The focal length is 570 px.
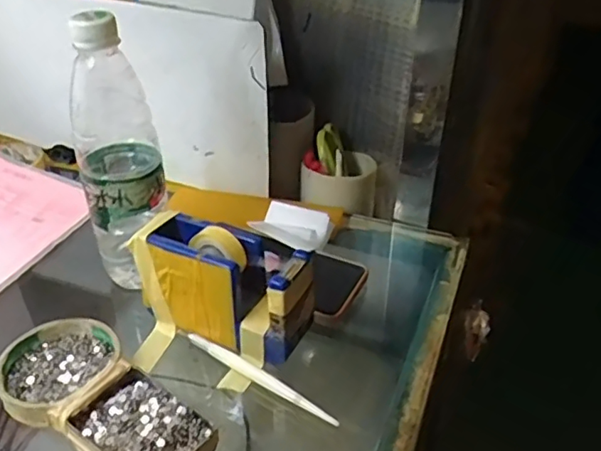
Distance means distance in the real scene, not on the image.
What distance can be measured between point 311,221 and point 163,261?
0.549 feet

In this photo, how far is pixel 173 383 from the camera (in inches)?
23.83

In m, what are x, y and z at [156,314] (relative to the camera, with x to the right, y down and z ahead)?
(-0.117, 0.072, 0.461)

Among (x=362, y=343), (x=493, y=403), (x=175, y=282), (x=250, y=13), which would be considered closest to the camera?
(x=175, y=282)

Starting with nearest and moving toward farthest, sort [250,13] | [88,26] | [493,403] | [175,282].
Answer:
[88,26] → [175,282] → [250,13] → [493,403]

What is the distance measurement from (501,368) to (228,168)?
126.6 centimetres

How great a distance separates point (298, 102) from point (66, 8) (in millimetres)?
280

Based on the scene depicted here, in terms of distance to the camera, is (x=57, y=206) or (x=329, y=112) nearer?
(x=57, y=206)

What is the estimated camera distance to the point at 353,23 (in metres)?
0.60

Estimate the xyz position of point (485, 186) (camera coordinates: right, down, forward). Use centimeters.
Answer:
(39.1, -8.2, 121.3)

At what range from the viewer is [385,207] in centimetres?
67.8

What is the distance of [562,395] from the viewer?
1.59m

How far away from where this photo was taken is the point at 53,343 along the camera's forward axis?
43.7 centimetres

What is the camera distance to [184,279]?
42.8 centimetres

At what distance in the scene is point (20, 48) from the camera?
0.66 meters

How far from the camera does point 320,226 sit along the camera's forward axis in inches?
21.49

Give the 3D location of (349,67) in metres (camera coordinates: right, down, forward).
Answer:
(0.054, -0.173, 0.624)

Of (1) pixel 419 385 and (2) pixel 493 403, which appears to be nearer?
(1) pixel 419 385

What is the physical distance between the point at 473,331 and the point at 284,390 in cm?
19.3

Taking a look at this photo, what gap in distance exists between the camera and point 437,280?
1.688 ft

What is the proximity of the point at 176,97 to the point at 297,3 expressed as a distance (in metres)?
0.17

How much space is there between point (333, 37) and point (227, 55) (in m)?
0.14

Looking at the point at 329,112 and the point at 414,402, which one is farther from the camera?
the point at 329,112
